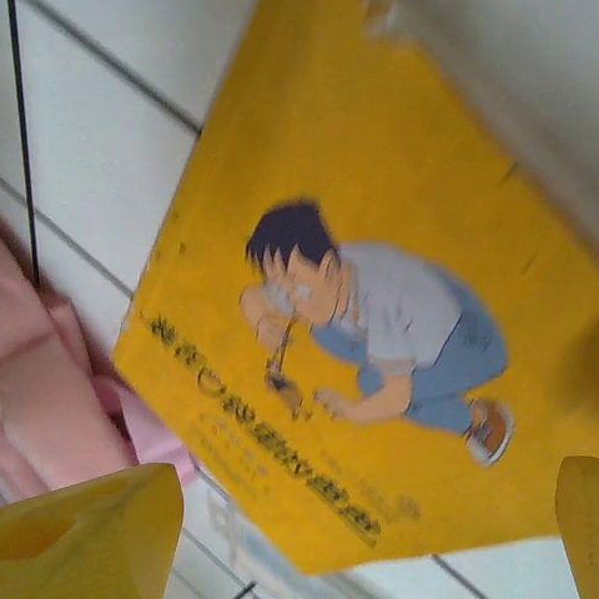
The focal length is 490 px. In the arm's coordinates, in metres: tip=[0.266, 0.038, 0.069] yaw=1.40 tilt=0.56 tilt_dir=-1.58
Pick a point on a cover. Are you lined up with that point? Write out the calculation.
Cover: at (368, 325)
Going straight down, the gripper lands at: (461, 353)
Gap right in the image: about -0.028 m
Gap up in the image: about -0.001 m
Image right, in the arm's axes = (cos(yaw), sin(yaw)) = (cos(1.40), sin(1.40)) = (0.170, 0.985)
Image up, in the arm's axes = (-sin(yaw), cos(yaw)) = (-0.985, 0.170)
Move = gap right * image right + gap up * image up = -0.028 * (0.170, 0.985) + (-0.001) * (-0.985, 0.170) = (-0.004, -0.028) m
New position = tip + move = (0.266, 0.038) + (-0.004, -0.028) = (0.262, 0.010) m
Distance to move = sqrt((-0.004)^2 + (-0.028)^2) = 0.028 m
Lined up (within 0.02 m)? 0.028 >= 0.02, so no
